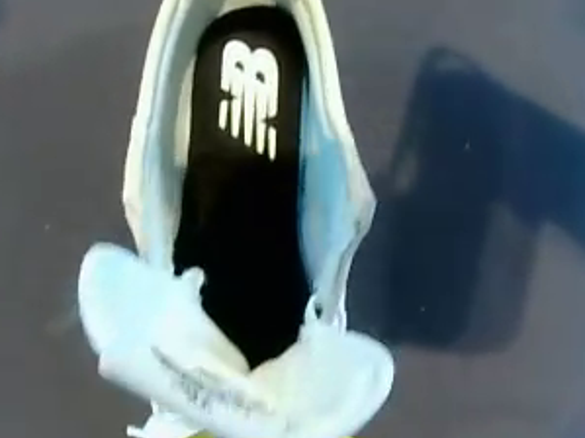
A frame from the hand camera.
Operator: Distance of pixel [511, 401] relative to pixel [505, 36] in centimeters?
Robot: The 3D distance between pixel [505, 36] and pixel [511, 401] comes to 27.0 cm.
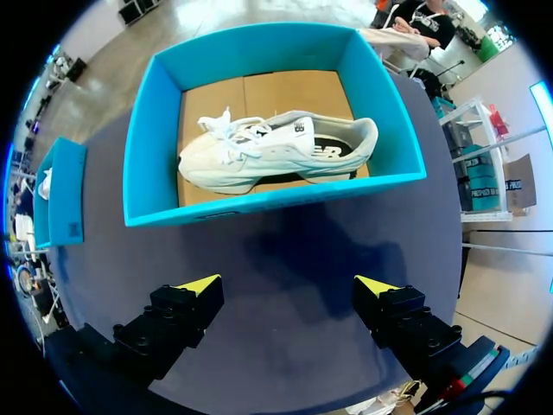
Operator: Distance of pixel [234, 289] relative to the white shoe at [276, 151] in centimeters?
Robot: The 3D distance between the white shoe at [276, 151] and pixel [234, 289] comes to 23.9 cm.
